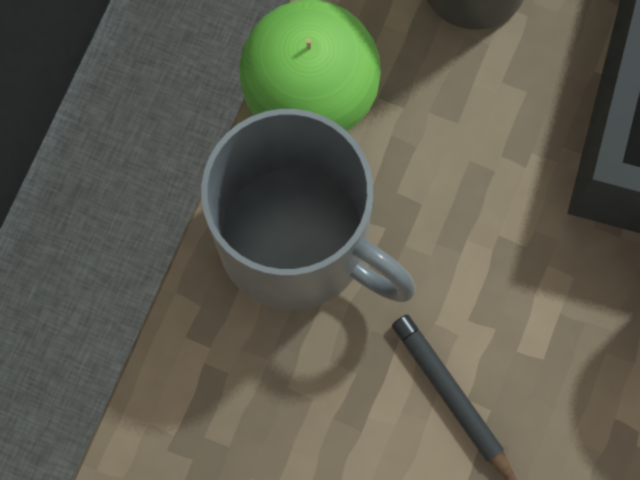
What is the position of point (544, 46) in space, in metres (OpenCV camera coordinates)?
(0.135, -0.116, 0.782)

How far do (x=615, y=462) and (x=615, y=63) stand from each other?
0.728ft

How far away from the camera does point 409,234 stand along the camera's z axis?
2.484 feet

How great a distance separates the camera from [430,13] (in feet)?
2.584

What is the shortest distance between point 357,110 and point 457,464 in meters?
0.205

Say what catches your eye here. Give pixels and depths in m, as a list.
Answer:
- marker (452, 395): 0.724 m

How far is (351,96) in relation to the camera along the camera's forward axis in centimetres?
71.3

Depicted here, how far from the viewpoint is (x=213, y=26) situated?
1.594 metres

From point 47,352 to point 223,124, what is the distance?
339 mm

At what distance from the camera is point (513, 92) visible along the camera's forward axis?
0.776 meters

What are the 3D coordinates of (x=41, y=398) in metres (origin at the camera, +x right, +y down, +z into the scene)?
(-0.319, 0.181, 1.494)

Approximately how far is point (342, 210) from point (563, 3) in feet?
0.612

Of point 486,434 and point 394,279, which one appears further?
point 486,434

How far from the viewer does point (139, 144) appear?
1561 mm

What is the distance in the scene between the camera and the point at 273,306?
743mm

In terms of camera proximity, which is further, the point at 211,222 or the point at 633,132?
the point at 633,132

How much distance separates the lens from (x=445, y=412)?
28.90 inches

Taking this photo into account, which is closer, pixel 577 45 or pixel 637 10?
pixel 637 10
